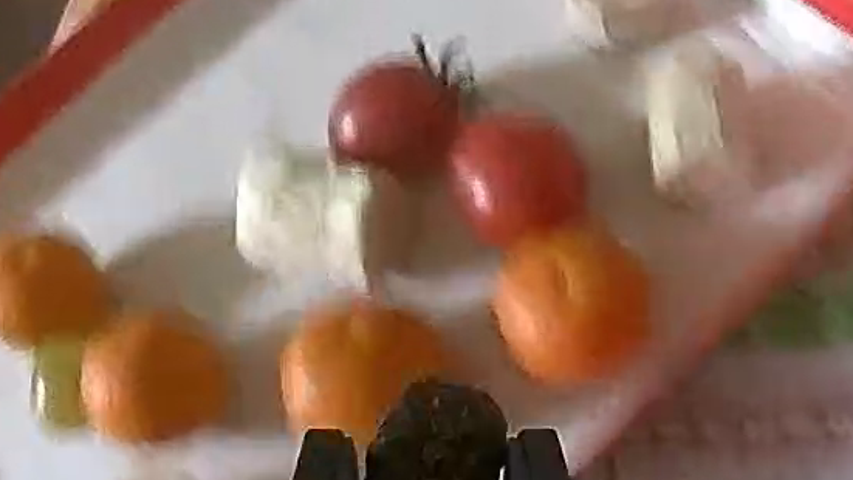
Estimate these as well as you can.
I'm about to grab the tomato seen at 516,163. How wide is it? [centimetres] Format: JSON
Answer:
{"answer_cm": 2.9}
How far away does the tomato seen at 516,163 sit from the point where this was shot? [centimetres] Format: JSON
Answer:
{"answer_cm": 20.4}
